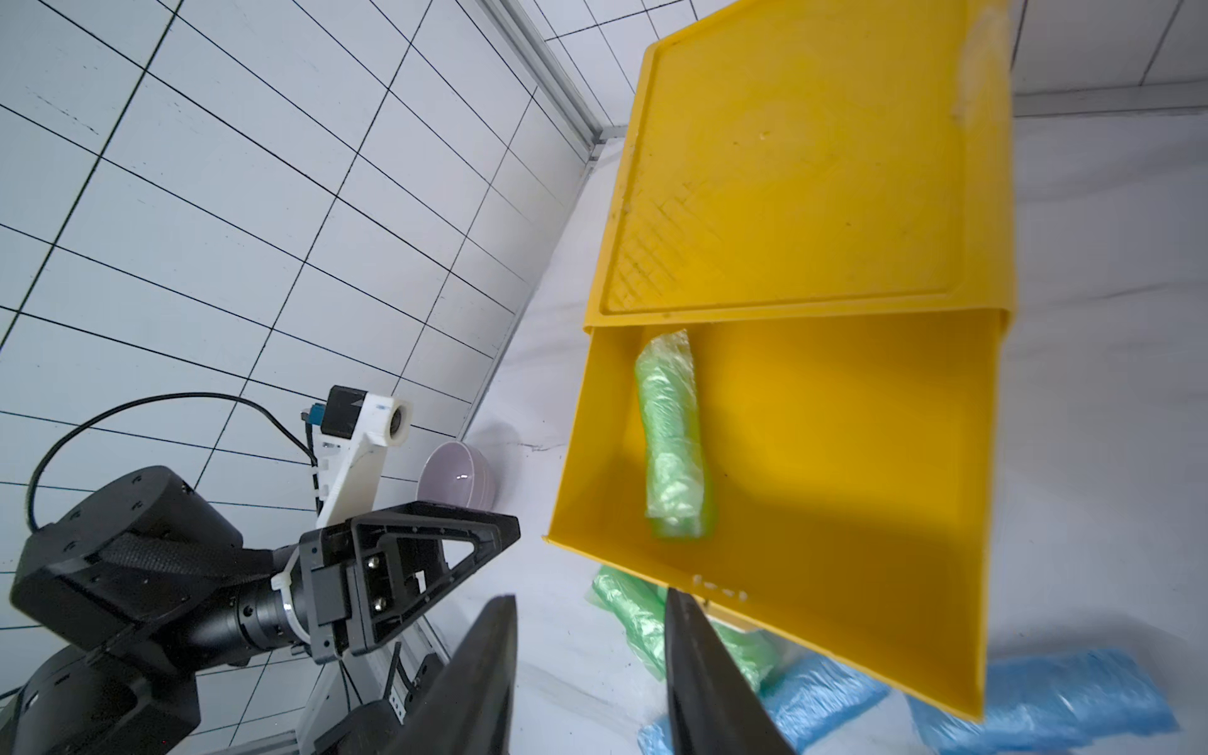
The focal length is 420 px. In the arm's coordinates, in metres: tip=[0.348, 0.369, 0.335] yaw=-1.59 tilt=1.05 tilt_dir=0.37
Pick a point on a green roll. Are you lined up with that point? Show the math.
Green roll: pixel (677, 501)
Spot straight below the gripper: (742, 614)
Gap right in the image ≈ -0.029 m
Gap up in the image ≈ 0.049 m
Image right, in the arm's axes = (cos(yaw), sin(yaw)) = (cos(-1.59), sin(-1.59)) = (-0.019, -1.000)
Image up, in the arm's axes = (-sin(yaw), cos(yaw)) = (1.000, -0.019)
Move = gap right × image right + gap up × image up = -0.029 × (-0.019, -1.000) + 0.049 × (1.000, -0.019) = (0.050, 0.028) m
New position = tip + move = (0.348, 0.369) + (0.050, 0.028) = (0.398, 0.397) m
Distance to move = √(0.050² + 0.028²) = 0.057 m
Lined up (within 0.02 m)? 0.057 ≥ 0.02, so no
